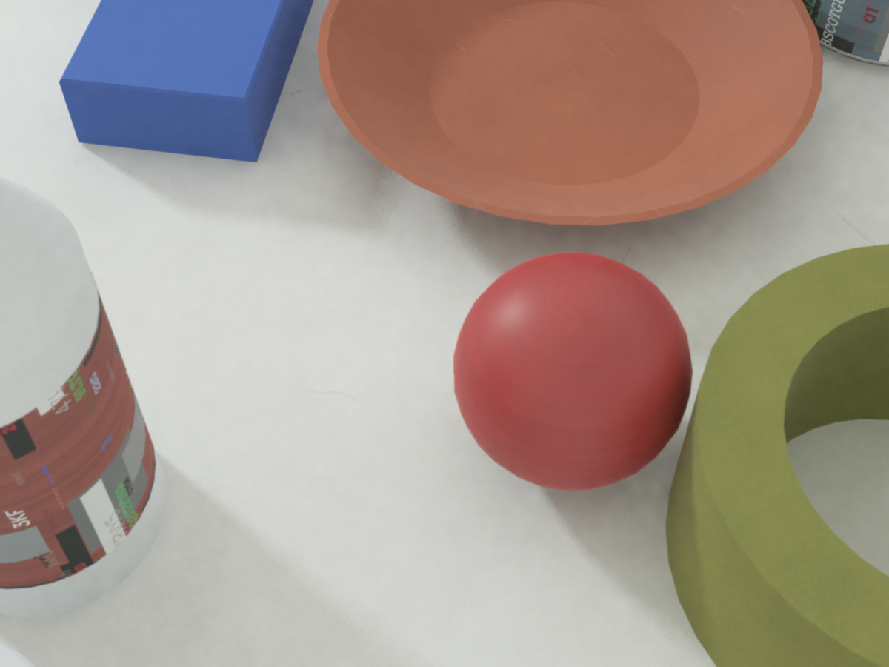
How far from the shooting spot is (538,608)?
0.290 metres

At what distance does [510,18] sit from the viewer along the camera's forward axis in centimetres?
41.4

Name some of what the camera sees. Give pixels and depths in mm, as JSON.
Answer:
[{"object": "ball", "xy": [572, 371], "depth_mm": 268}]

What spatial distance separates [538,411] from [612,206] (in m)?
0.094

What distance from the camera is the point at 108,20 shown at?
380 mm

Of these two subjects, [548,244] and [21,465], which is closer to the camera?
[21,465]

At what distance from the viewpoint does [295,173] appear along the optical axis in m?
0.377

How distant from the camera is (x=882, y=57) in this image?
0.397 metres

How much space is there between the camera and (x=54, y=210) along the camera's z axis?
0.800 feet

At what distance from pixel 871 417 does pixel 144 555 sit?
18.7 centimetres

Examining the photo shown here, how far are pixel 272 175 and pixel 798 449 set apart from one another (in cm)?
17.3

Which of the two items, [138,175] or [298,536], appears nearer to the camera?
[298,536]

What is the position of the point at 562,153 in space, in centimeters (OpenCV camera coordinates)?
(3.6, -5.5, 37.6)

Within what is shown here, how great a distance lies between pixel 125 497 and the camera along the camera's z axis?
0.912 feet

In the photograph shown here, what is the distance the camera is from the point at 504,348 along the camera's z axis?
10.81 inches

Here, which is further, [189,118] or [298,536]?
[189,118]

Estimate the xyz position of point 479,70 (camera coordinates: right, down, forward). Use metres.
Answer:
(0.011, -0.085, 0.399)

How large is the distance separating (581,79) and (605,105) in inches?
0.54
